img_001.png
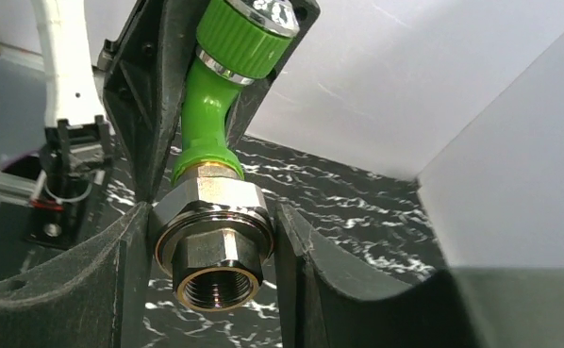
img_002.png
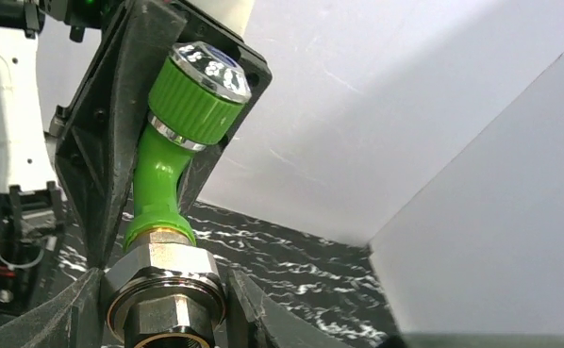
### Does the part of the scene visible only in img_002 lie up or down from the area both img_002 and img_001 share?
up

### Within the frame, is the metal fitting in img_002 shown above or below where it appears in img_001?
below

